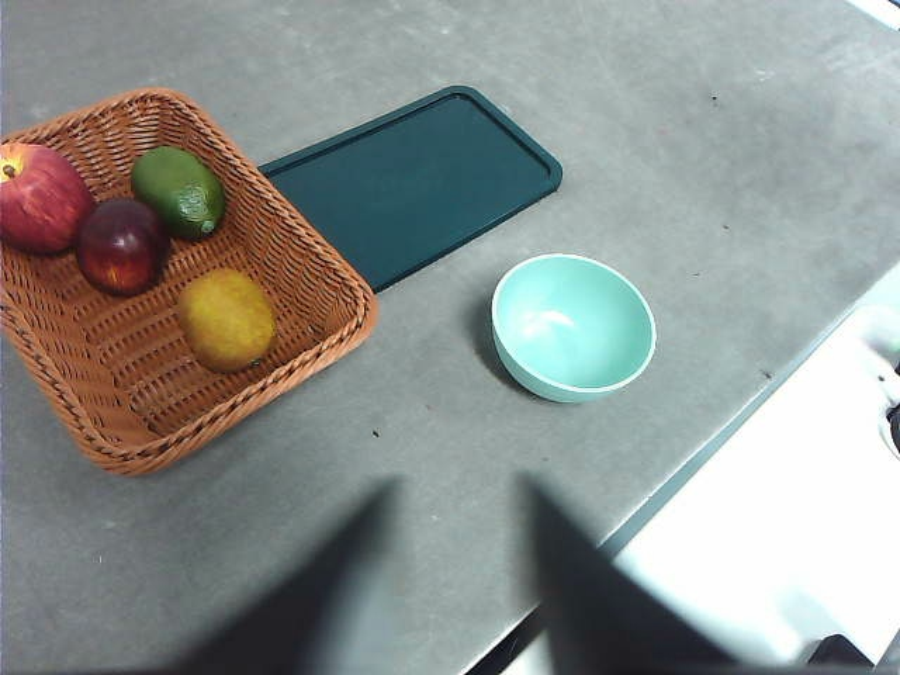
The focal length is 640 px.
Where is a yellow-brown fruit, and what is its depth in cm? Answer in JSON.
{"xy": [227, 318], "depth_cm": 41.6}
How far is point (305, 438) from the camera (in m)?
0.439
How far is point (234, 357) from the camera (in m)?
0.420
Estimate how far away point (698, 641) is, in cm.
7.0
